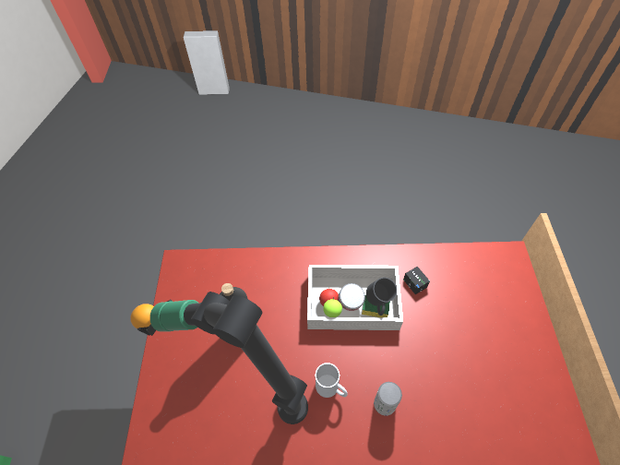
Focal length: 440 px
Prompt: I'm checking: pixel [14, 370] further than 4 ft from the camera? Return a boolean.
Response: true

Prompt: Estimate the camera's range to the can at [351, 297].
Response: I'd say 4.7 ft.

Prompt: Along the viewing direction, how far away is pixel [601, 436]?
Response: It's about 3.9 ft away.

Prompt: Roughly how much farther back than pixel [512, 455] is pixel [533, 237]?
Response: Pixel [533, 237] is 1.1 ft farther back.

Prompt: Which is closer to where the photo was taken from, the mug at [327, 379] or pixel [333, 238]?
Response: The mug at [327, 379] is in front.

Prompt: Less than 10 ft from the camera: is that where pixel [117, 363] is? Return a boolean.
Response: true

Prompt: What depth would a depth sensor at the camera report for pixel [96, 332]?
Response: The camera is 8.0 ft from pixel [96, 332].

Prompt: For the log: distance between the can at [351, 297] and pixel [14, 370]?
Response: Around 6.5 ft.

